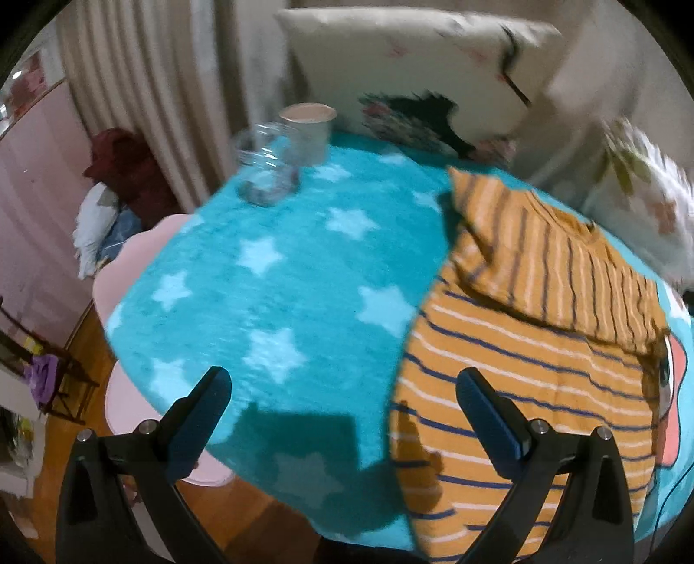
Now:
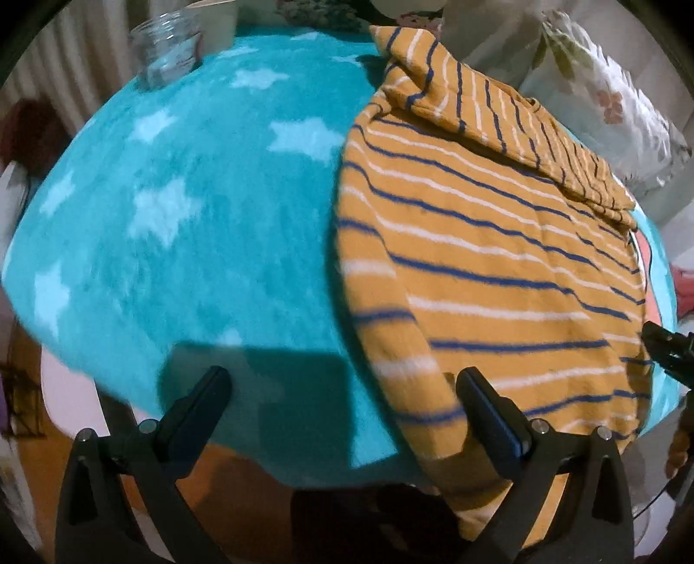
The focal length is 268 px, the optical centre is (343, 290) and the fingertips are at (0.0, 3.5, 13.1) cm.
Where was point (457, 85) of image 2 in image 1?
[518, 244]
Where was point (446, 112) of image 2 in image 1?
[500, 287]
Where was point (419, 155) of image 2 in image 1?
[468, 333]
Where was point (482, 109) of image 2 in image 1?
[536, 268]
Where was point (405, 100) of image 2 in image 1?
[468, 276]
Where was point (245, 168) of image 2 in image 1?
[339, 333]
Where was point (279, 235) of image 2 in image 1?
[357, 394]
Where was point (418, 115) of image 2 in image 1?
[477, 291]
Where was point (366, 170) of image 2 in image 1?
[421, 357]
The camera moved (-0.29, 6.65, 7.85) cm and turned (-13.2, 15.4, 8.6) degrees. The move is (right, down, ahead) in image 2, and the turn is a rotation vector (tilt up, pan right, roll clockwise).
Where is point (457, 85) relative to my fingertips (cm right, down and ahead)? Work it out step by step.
In image 1: (518, 244)
Lens distortion: too large to triangulate
Depth by eye ≈ 18.2 cm
Right of the camera ≈ 10.9 cm
Down from the camera ≈ -19.6 cm
From the fingertips = (right, down, depth) − fingertips = (10.9, -19.6, 18.2) − (0.0, 3.5, 13.1) = (10.9, -23.1, 5.1) cm
Between the fingers? no
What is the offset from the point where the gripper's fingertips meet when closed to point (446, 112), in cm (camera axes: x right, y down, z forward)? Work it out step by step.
In image 1: (500, 287)
Lens distortion: too large to triangulate
Depth by eye ≈ 16.7 cm
Right of the camera ≈ 8.2 cm
Down from the camera ≈ -14.2 cm
From the fingertips = (right, down, depth) − fingertips = (8.2, -14.2, 16.7) − (0.0, 3.5, 13.1) = (8.2, -17.7, 3.6) cm
Between the fingers? no
